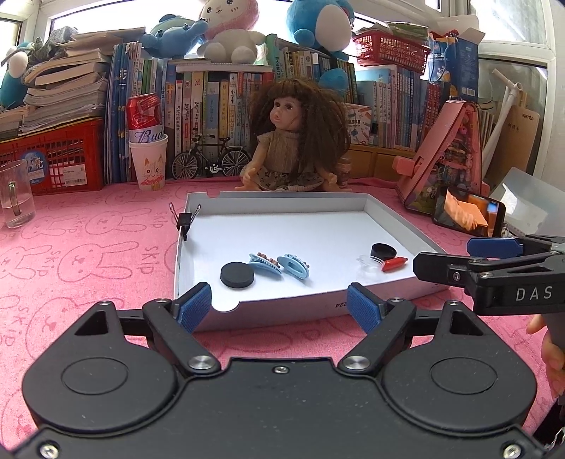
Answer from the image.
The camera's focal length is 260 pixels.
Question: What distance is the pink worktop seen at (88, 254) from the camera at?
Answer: 10.1 inches

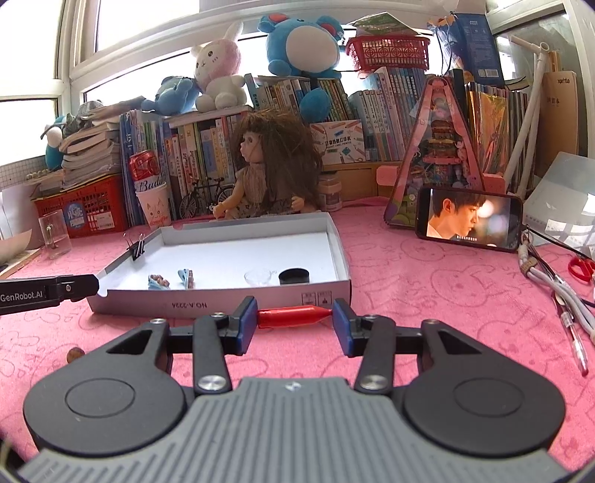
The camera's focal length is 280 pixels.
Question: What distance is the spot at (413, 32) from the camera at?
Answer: 18.9 inches

